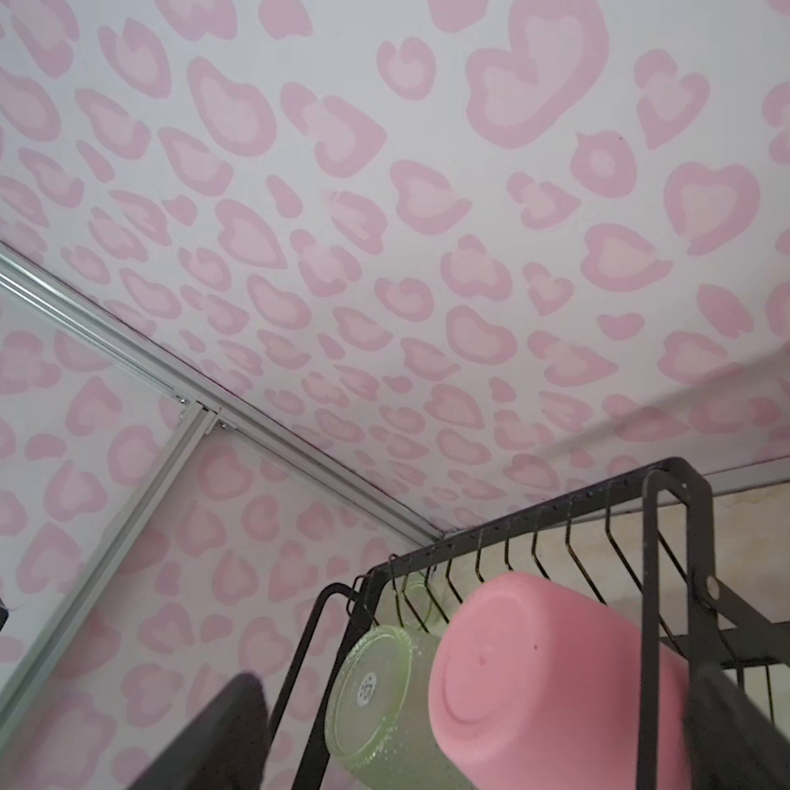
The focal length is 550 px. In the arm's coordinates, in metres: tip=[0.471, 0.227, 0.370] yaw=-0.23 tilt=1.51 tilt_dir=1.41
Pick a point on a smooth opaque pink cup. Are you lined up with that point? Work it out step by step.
Smooth opaque pink cup: at (536, 658)
Going straight down, the gripper lands: right of the picture
Gap right in the picture ≈ -0.029 m
Gap up in the picture ≈ 0.047 m
Picture right, in the arm's axes = (cos(yaw), sin(yaw)) = (cos(-0.23), sin(-0.23)) = (0.974, -0.228)
Picture up, in the arm's axes = (-sin(yaw), cos(yaw)) = (0.228, 0.974)
Move = gap right * picture right + gap up * picture up = -0.029 * (0.974, -0.228) + 0.047 * (0.228, 0.974) = (-0.018, 0.052) m
Target = tip + move = (0.471, 0.227) + (-0.018, 0.052) = (0.453, 0.279) m
Distance to move = sqrt((-0.018)^2 + 0.052^2) = 0.055 m
Lined up (within 0.02 m)? 0.055 >= 0.02, so no
